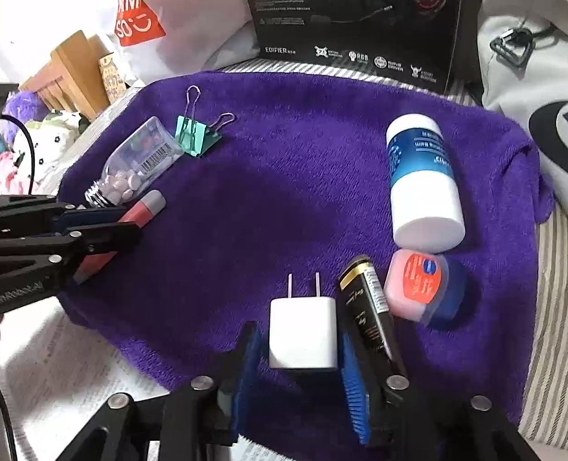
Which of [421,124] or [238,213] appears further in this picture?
[238,213]

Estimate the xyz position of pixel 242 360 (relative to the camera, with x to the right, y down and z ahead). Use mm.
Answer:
(-14, 41, 83)

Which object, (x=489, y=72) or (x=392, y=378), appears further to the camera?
(x=489, y=72)

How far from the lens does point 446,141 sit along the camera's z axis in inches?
6.08

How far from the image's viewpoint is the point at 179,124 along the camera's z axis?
8.29 inches

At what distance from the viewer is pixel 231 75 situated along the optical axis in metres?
0.211

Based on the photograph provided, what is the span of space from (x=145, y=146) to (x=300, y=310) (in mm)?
165

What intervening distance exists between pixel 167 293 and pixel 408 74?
0.268 metres

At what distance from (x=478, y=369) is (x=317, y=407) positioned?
7.4 cm

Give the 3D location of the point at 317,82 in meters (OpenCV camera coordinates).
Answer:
(0.023, -0.108, 0.183)

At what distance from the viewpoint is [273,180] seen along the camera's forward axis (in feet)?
0.582

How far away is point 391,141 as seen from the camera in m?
0.146

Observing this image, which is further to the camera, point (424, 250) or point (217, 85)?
point (217, 85)

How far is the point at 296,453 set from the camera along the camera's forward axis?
9.1 centimetres

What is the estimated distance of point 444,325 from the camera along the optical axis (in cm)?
10.2

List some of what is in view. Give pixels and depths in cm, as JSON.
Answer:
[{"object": "small pink jar", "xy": [420, 288], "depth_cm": 10.5}, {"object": "white plug adapter", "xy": [303, 334], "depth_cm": 10.2}]

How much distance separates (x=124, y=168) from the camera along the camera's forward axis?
182 millimetres

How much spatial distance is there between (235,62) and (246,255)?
26.8 cm
